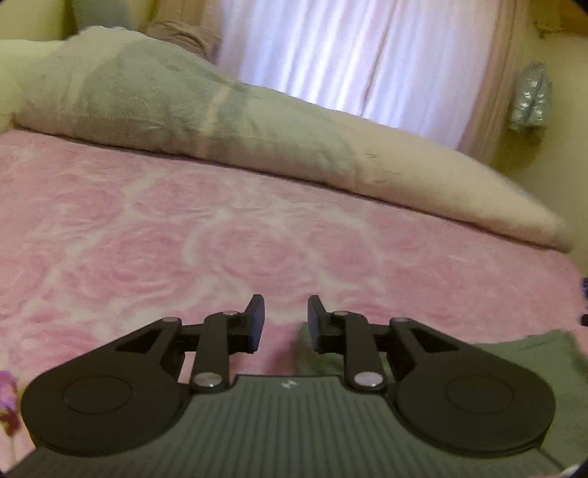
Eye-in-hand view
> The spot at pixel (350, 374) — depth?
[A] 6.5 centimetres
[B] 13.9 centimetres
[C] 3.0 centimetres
A
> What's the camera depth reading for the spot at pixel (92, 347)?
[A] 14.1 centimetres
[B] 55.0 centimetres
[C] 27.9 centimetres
A
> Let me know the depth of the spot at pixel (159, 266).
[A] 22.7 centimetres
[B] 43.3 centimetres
A
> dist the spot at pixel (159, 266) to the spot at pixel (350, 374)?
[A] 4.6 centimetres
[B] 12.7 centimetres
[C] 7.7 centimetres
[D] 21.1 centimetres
D
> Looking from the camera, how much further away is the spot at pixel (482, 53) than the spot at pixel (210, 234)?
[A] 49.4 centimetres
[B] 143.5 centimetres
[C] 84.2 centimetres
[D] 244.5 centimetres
C
